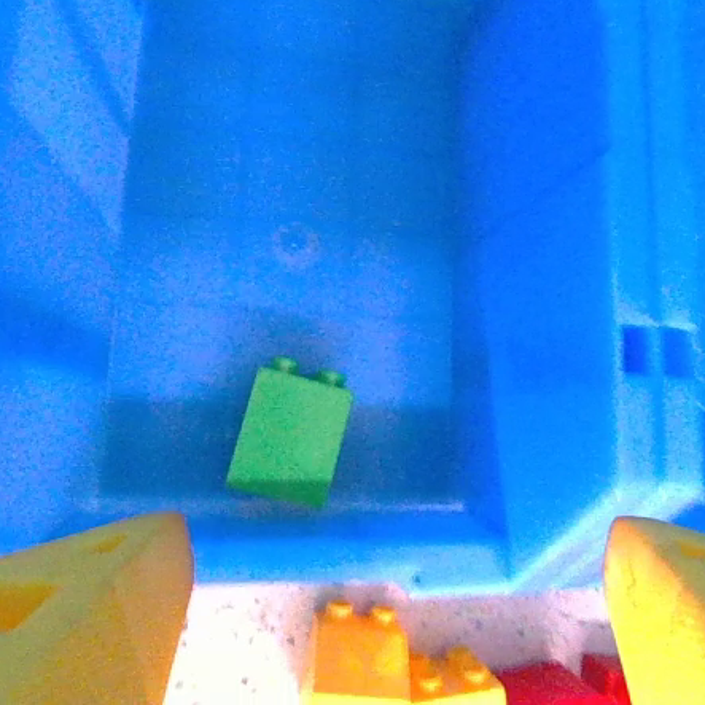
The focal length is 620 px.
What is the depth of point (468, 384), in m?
0.223
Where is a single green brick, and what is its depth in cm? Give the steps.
Pixel: (290, 432)
Endpoints: (272, 501), (309, 374)
Size in the image = sqrt((309 - 272)^2 + (501 - 374)^2) = 132 px
True size: about 4.1 cm
Depth = focal length * true size / size in the image = 620 * 4.1 / 132 = 19.3 cm
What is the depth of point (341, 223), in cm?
24.0
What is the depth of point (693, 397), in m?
0.139
